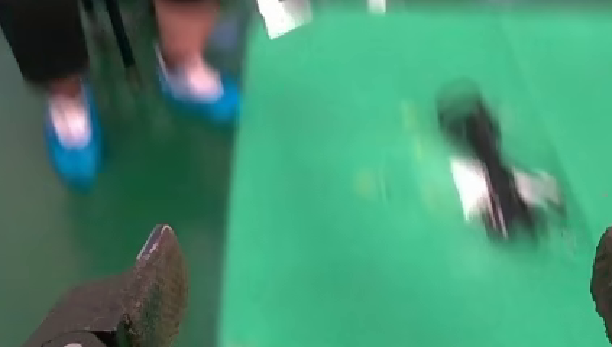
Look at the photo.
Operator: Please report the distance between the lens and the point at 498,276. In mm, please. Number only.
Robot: 561
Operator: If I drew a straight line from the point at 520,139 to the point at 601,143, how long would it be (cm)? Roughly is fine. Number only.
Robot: 9
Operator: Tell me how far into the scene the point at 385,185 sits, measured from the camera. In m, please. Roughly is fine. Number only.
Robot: 0.65
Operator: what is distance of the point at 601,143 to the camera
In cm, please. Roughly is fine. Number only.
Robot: 69
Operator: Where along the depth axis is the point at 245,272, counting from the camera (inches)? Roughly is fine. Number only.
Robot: 22
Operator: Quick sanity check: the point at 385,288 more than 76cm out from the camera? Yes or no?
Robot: no
